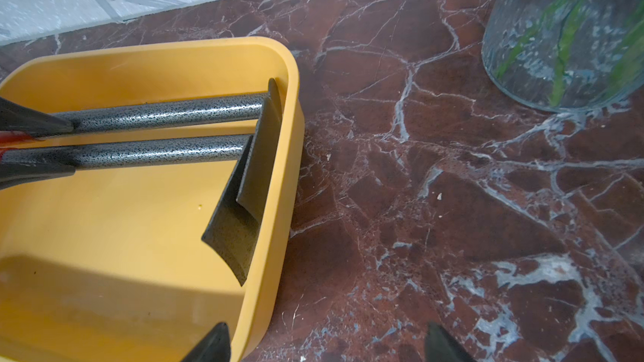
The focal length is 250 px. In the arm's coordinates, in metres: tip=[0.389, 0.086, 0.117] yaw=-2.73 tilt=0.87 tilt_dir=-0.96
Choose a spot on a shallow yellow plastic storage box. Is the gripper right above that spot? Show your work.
Shallow yellow plastic storage box: at (103, 287)
Where the gripper would land: (359, 316)
Gap right in the image ≈ -0.247 m
Gap up in the image ≈ 0.018 m
Image right, in the arm's axes = (cos(yaw), sin(yaw)) = (cos(-2.73), sin(-2.73)) = (-0.916, -0.400)
Image up, in the arm's axes = (-sin(yaw), cos(yaw)) = (0.400, -0.916)
Move = gap right × image right + gap up × image up = -0.247 × (-0.916, -0.400) + 0.018 × (0.400, -0.916) = (0.233, 0.082) m
New position = tip + move = (0.389, 0.086) + (0.233, 0.082) = (0.622, 0.168) m
Distance to move = √(0.233² + 0.082²) = 0.247 m
Lined up (within 0.02 m)? 0.247 ≥ 0.02, so no
